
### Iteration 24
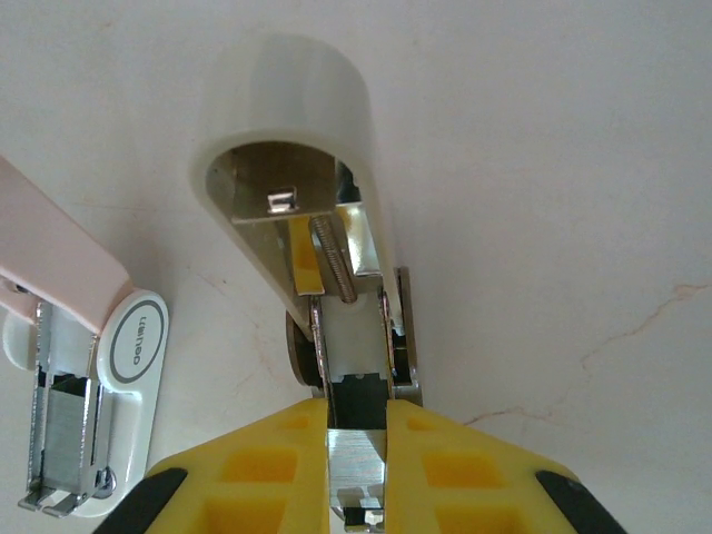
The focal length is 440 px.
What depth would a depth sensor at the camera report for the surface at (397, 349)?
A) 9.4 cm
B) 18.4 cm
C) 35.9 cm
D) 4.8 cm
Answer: A) 9.4 cm
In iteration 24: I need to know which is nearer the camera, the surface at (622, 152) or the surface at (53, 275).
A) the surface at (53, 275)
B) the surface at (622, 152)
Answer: A) the surface at (53, 275)
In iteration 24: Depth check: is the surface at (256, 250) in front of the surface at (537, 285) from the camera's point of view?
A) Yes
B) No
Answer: A) Yes

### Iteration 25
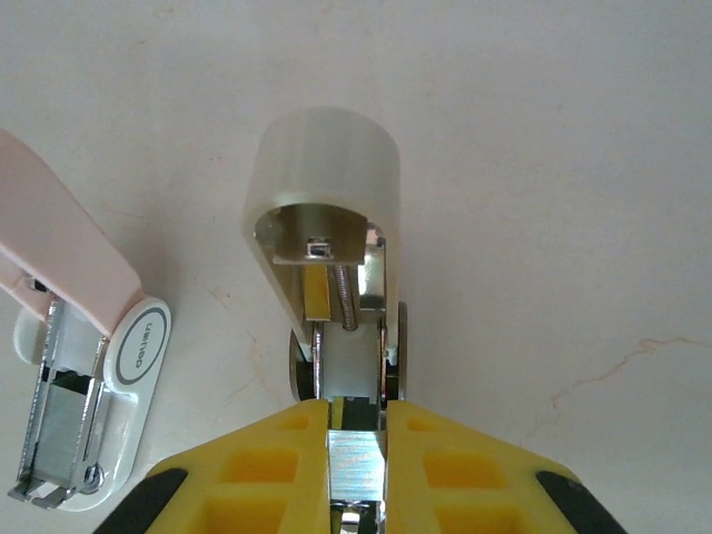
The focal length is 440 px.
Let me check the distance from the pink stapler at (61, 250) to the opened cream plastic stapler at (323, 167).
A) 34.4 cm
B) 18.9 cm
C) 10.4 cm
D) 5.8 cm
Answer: D) 5.8 cm
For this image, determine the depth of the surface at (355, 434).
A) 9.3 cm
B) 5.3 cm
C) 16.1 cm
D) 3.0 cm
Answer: A) 9.3 cm
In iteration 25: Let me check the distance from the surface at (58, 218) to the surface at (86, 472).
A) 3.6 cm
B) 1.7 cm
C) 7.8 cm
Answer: C) 7.8 cm
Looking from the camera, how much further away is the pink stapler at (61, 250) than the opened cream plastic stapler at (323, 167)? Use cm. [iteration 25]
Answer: 2.6 cm
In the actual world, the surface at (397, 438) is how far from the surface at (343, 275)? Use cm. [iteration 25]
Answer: 2.9 cm
